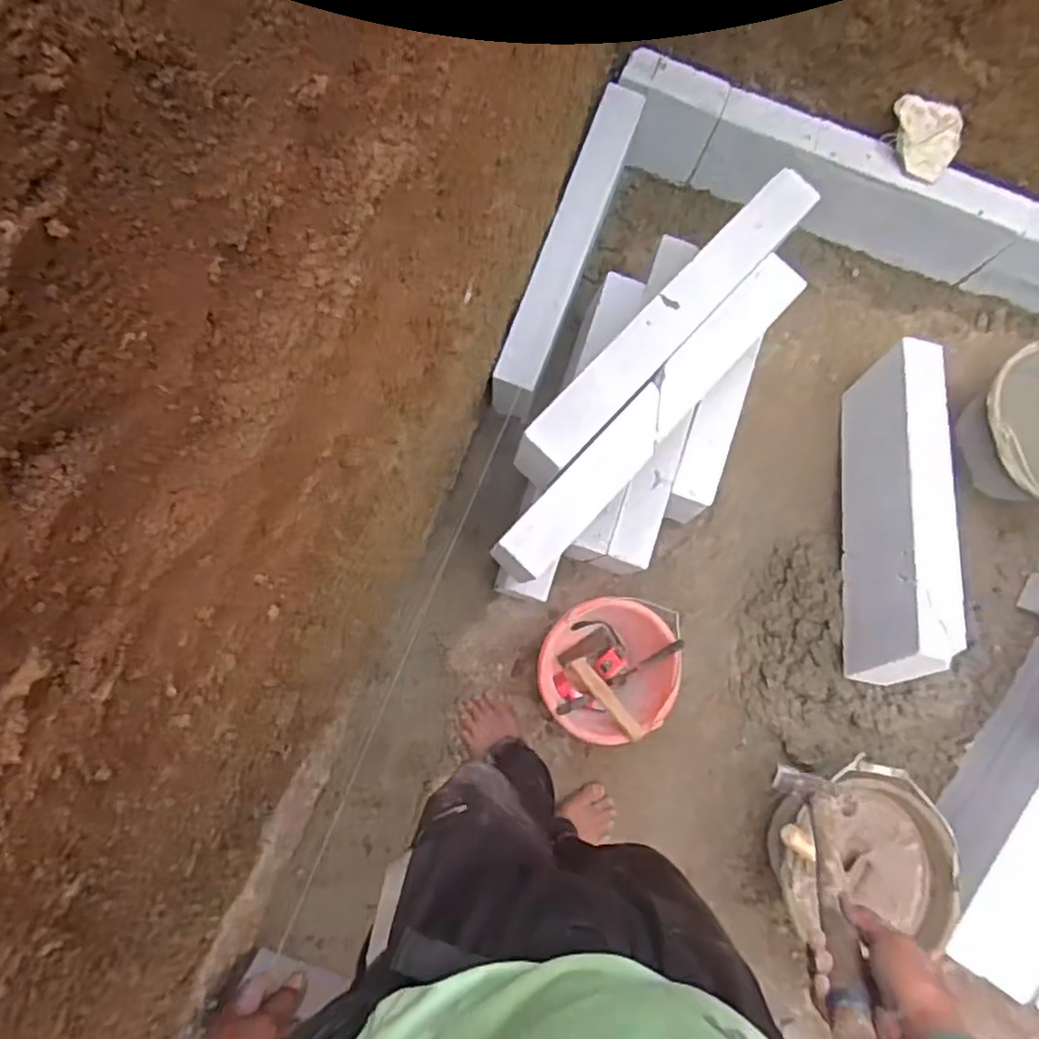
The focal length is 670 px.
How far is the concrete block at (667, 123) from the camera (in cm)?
131.3
